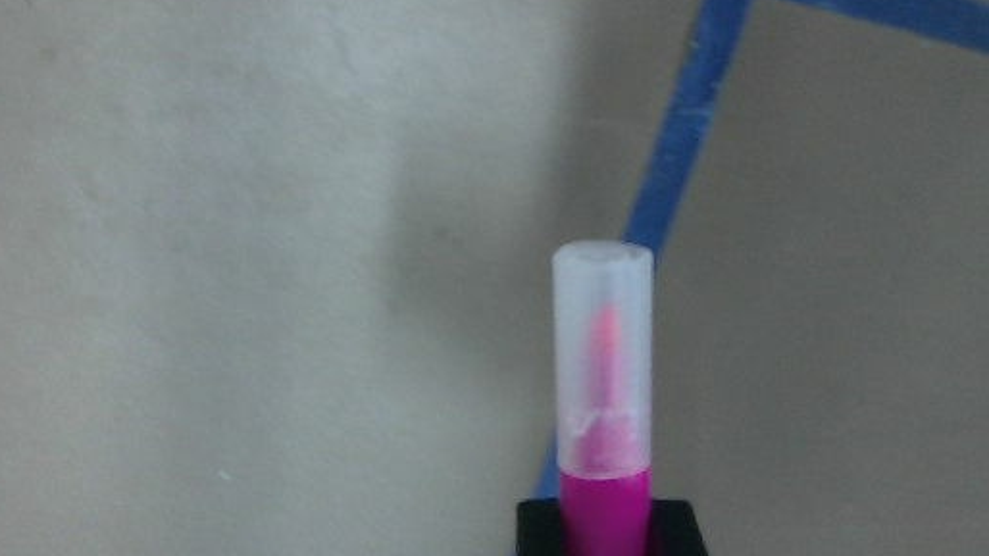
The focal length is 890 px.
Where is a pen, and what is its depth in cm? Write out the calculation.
Location: (603, 279)
Edges: (560, 467), (649, 467)
Apparent span = 649 - 560 = 89 px
Physical span ≈ 1.4 cm
Distance from the camera = focal length × physical span / apparent span = 890 × 1.4 / 89 = 14.0 cm
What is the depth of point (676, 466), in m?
0.22
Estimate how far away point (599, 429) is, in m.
0.14
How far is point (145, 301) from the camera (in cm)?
20.1
